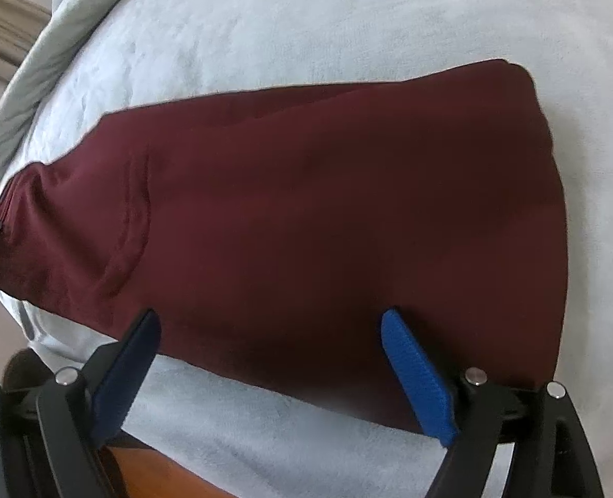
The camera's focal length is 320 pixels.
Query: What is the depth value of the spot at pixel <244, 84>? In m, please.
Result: The spot at pixel <244, 84> sits about 0.229 meters away.
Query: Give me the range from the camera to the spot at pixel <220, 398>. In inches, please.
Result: That's 7.2 inches.
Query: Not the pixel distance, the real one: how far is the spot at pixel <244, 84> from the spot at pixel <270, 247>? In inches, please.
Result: Just about 6.3 inches.
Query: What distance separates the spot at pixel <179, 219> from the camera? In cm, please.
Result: I'd estimate 17.1 centimeters.
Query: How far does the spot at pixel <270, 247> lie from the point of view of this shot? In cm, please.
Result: I'd say 14.4 centimeters.
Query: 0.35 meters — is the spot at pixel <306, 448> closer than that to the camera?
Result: yes
